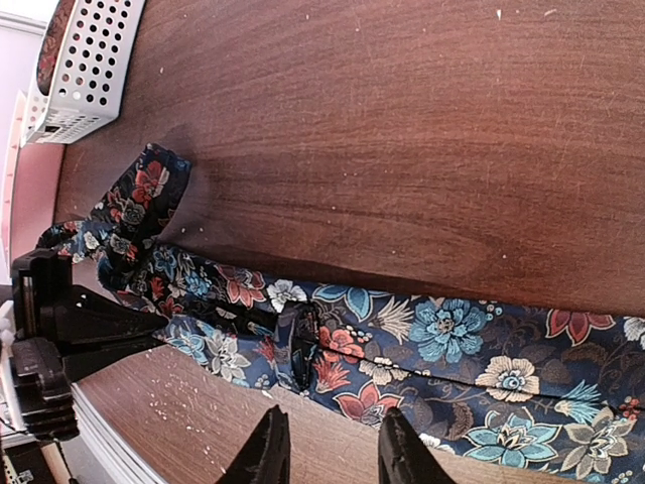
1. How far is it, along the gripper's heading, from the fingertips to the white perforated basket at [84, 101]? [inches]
Approximately 8.8 inches.
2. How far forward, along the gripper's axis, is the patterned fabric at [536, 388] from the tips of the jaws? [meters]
Approximately 0.014 meters.
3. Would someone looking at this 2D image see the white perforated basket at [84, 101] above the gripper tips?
Yes.
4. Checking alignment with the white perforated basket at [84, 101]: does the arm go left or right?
Left.
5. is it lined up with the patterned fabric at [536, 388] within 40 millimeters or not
No.
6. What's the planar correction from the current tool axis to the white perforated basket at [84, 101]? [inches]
9.4 inches to the left, 4.3 inches up.
